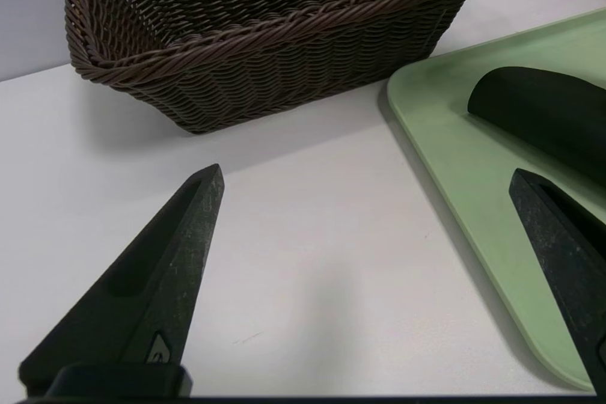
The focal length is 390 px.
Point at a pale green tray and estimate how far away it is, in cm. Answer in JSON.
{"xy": [583, 47], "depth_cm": 34.7}
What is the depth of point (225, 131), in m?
0.33
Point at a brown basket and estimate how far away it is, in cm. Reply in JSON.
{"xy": [228, 45], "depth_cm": 23.4}
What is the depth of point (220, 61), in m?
0.24
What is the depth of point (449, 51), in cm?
36.5
